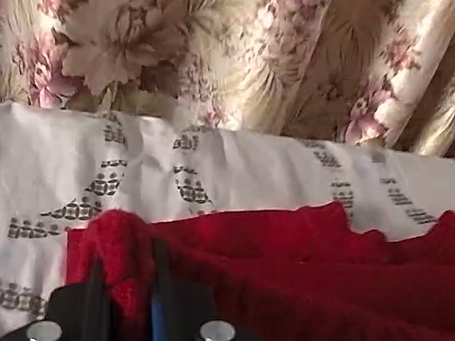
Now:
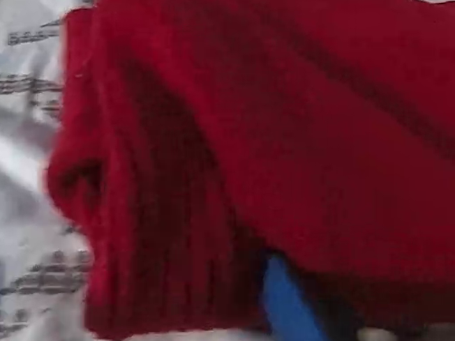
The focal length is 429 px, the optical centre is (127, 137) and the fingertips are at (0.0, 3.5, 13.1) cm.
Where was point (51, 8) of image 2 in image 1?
[52, 187]
